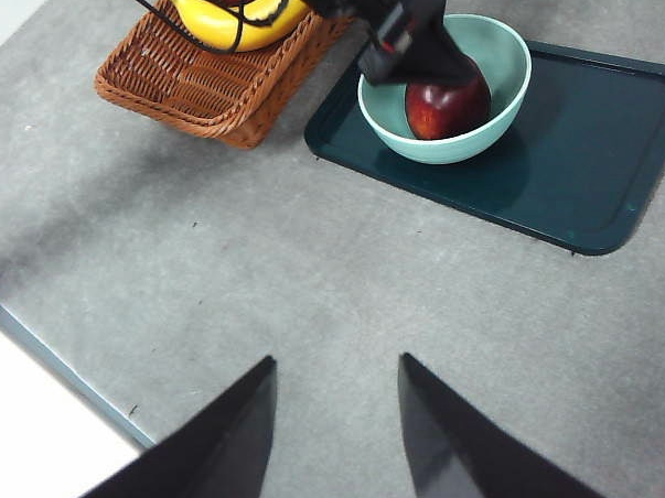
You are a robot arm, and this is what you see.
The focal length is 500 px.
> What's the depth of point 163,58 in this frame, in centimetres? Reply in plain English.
Point 163,58 sits 52.0 cm from the camera.
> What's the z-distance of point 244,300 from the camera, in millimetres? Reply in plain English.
In camera coordinates, point 244,300 has a depth of 387 mm.
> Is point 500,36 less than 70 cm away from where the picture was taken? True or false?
true
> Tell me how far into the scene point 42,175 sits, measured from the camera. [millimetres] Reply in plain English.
Measured from the camera, point 42,175 is 538 mm away.
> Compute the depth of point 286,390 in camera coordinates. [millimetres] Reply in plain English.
Point 286,390 lies at roughly 343 mm from the camera.
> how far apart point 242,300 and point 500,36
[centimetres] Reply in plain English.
The distance separating point 242,300 and point 500,36 is roughly 27.2 cm.
